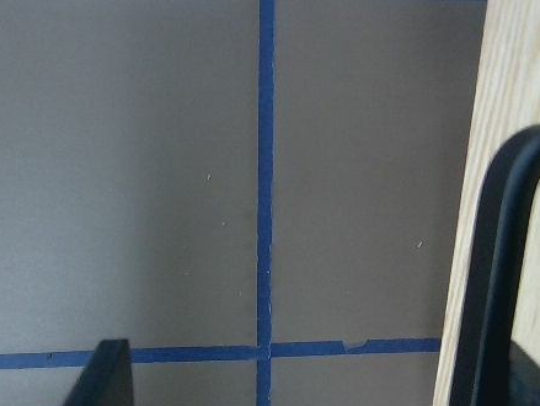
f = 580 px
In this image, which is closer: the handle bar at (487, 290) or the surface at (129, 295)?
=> the handle bar at (487, 290)
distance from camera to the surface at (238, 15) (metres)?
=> 0.361 metres
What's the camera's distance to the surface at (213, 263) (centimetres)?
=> 37.3 centimetres
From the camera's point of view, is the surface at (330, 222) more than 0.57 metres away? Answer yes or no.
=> no
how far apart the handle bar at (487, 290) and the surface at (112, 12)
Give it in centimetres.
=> 30.2 centimetres
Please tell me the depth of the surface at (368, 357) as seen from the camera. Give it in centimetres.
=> 39.1 centimetres
